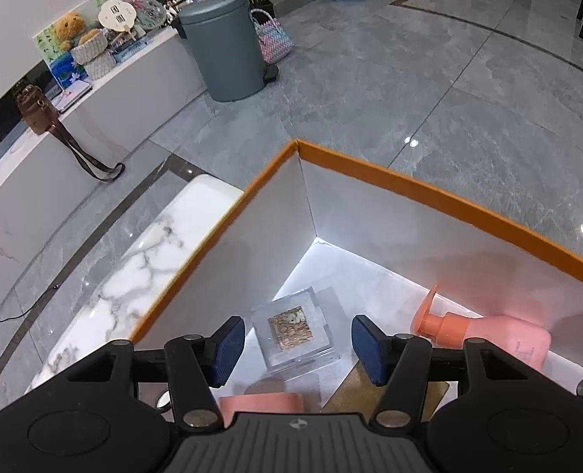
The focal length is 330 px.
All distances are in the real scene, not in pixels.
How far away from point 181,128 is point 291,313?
107.2cm

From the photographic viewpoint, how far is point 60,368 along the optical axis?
249mm

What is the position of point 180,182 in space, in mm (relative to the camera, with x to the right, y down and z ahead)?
(-333, -164, 939)

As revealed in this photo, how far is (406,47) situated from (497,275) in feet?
4.394

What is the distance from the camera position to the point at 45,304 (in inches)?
31.41

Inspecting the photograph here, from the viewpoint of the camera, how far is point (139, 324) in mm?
135

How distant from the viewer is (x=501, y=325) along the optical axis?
17.0cm

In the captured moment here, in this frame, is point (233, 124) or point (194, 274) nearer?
point (194, 274)

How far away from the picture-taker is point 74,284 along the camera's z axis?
0.814 meters

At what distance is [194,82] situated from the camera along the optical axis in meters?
1.130

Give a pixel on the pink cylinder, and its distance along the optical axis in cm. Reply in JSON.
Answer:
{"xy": [261, 404], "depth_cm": 16.1}

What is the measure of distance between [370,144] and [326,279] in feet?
2.361

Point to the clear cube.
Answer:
(294,332)

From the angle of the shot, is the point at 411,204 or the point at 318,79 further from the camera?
the point at 318,79

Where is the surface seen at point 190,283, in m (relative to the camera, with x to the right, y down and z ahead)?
(-0.050, 0.023, 0.156)

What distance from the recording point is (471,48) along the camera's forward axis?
1.103m

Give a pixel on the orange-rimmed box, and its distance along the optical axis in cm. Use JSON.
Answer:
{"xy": [447, 201], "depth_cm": 15.5}

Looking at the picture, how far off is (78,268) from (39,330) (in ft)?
0.804

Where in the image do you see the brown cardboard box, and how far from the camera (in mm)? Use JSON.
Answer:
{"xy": [351, 395], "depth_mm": 165}

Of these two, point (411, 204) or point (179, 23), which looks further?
point (179, 23)

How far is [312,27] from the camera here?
1398 millimetres

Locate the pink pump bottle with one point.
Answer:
(490, 336)
